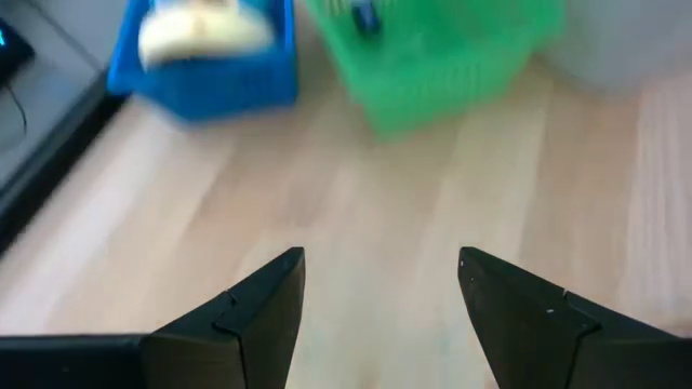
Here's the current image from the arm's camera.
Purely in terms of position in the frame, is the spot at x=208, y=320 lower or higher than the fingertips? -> lower
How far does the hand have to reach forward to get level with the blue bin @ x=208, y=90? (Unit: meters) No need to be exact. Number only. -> 0.13
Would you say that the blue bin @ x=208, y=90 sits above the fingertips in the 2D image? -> yes
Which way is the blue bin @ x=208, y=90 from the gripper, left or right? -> left
